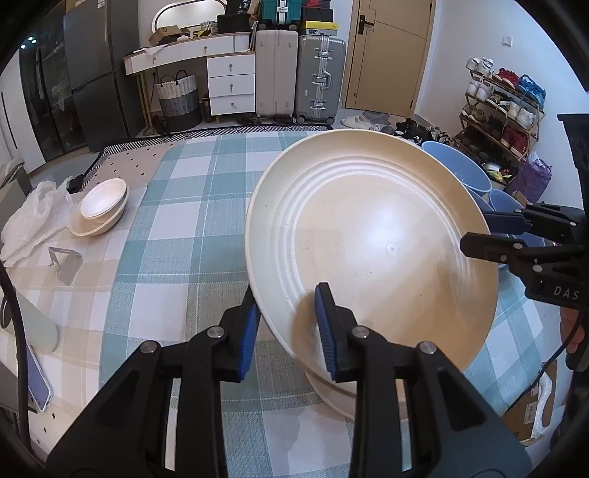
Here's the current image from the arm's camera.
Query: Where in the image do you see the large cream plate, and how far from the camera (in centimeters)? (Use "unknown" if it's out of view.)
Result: 372,246, 17.5 centimetres
